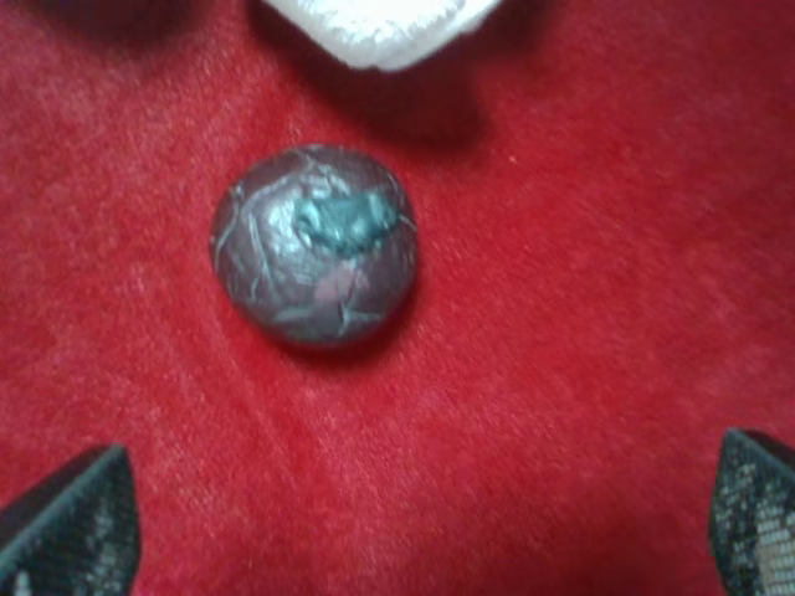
how to center the jaws on the dark maroon-brown wrinkled ball? left or right, up or down, how much
(Unit: m)
About 0.026 m left and 0.013 m up.
Depth to the dark maroon-brown wrinkled ball, please. (Unit: m)
The camera is 0.198 m from the dark maroon-brown wrinkled ball.
